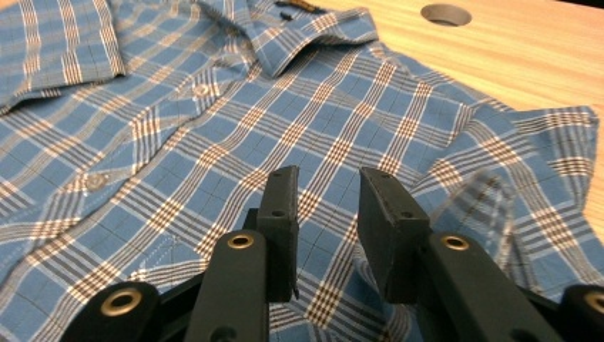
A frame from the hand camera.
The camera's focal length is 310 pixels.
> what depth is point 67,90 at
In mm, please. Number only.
235
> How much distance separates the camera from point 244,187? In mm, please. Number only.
173
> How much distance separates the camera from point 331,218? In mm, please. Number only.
164
